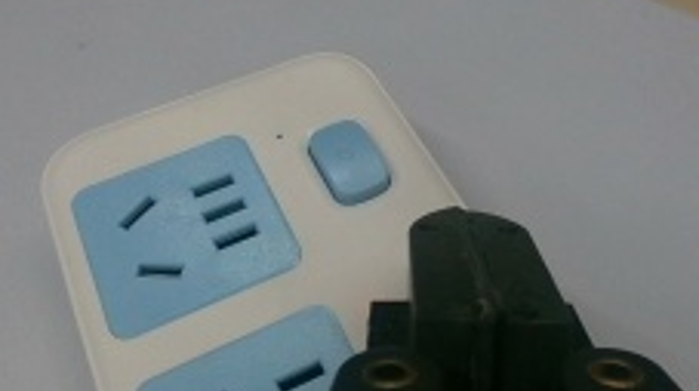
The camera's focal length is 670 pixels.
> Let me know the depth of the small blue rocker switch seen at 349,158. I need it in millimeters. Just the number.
127
